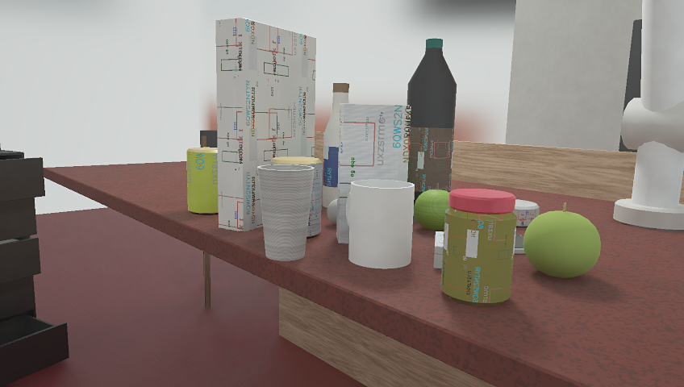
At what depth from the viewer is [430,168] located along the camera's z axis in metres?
0.872

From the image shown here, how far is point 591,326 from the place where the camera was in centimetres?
41.8

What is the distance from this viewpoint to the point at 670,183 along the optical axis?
80.5 cm

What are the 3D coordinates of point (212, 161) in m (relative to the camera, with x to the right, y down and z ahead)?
(-0.214, -0.053, 0.812)

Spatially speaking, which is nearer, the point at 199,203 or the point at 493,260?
the point at 493,260

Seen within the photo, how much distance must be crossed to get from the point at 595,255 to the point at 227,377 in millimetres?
1548

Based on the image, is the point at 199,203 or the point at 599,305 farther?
the point at 199,203

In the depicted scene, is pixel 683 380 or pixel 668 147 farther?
pixel 668 147

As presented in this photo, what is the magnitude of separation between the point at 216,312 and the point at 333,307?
6.509ft

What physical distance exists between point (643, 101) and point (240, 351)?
166.2 centimetres

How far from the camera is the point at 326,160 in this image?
0.914 metres

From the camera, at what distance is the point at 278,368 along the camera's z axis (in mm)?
1847

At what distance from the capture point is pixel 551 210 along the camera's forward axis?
961 millimetres

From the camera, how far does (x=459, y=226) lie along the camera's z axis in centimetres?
44.8

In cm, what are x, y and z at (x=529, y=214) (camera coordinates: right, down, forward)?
(30.1, 3.3, 78.8)

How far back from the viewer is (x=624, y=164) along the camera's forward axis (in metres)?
1.065

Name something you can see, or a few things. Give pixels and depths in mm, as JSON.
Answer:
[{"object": "box", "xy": [260, 110], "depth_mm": 719}, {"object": "jar", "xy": [478, 247], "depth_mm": 441}, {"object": "can", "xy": [202, 181], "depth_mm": 814}, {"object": "bottle", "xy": [431, 121], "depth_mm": 860}]

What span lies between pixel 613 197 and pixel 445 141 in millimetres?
481
